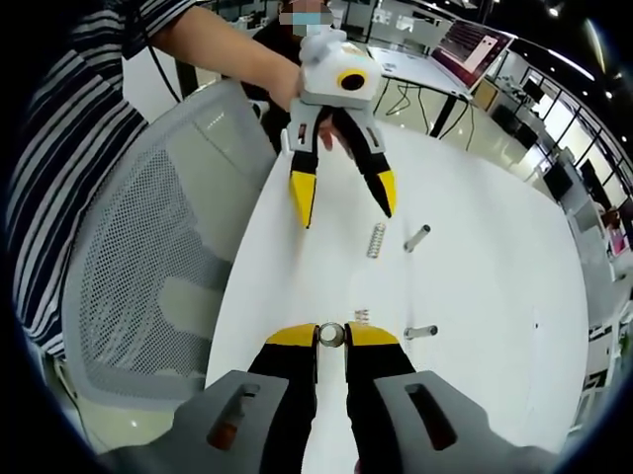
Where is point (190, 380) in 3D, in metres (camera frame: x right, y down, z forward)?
(-0.172, 0.189, 0.173)

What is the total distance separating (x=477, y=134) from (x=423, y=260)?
3272 mm

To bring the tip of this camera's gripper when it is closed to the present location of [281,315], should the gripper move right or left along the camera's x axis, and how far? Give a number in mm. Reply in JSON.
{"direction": "left", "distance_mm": 56}

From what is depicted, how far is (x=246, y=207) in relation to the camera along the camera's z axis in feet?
1.05

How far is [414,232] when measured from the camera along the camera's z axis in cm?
30.8

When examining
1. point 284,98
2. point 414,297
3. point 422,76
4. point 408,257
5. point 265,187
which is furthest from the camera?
point 422,76

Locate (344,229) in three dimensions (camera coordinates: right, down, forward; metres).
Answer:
(0.027, -0.005, 0.296)

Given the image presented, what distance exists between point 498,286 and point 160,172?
0.55 metres

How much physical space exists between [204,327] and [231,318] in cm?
7.2

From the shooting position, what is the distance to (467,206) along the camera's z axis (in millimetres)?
357

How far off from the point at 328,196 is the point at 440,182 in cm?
24.6

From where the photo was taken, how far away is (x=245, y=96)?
10.29 inches

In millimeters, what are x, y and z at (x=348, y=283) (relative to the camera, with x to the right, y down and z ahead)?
(29, 64, 257)

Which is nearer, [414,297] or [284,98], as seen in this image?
[284,98]

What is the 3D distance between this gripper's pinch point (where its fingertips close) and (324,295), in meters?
0.12

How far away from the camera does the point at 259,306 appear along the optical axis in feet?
0.75

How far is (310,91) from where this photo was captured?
0.531 feet

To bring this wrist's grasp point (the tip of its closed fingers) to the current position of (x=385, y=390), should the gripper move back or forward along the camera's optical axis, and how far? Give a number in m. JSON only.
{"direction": "back", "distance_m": 0.078}

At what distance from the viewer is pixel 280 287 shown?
0.803ft

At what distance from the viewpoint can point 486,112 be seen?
3.09 meters

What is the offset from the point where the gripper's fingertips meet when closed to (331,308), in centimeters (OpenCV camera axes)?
(0.4, 2.9, 11.3)

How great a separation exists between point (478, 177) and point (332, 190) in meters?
0.40

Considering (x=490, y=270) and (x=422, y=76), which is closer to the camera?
(x=490, y=270)

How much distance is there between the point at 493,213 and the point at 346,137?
0.39 metres

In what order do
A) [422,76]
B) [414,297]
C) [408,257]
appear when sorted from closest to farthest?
1. [414,297]
2. [408,257]
3. [422,76]

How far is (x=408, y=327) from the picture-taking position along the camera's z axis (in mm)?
233

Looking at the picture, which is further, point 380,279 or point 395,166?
point 395,166
